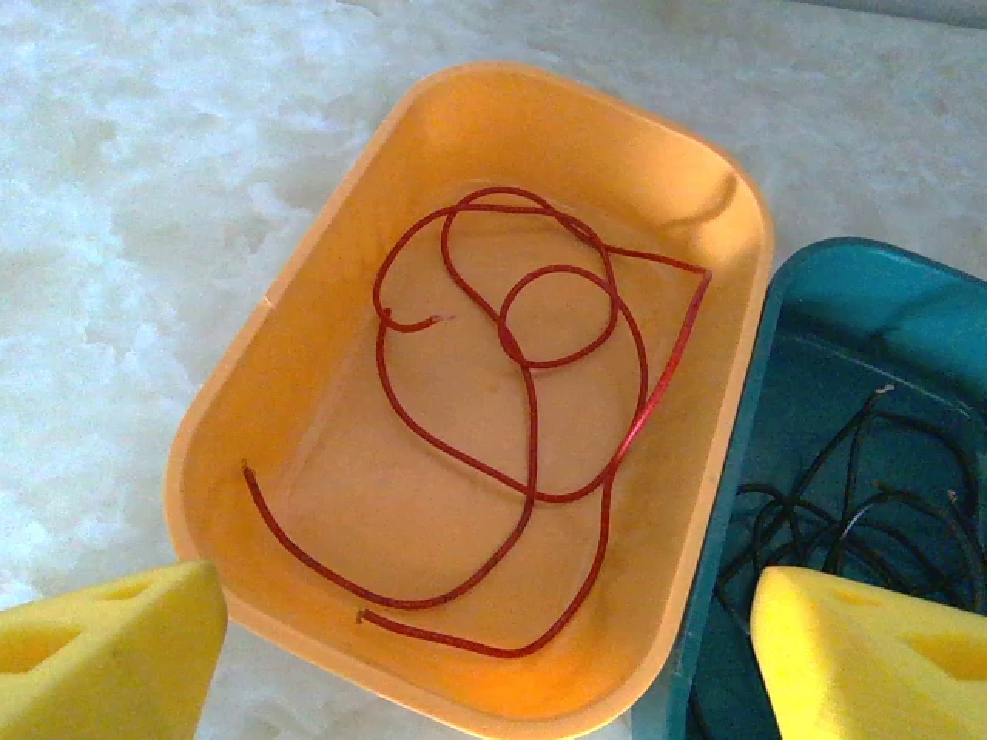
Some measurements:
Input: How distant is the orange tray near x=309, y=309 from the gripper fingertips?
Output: about 16.0 cm
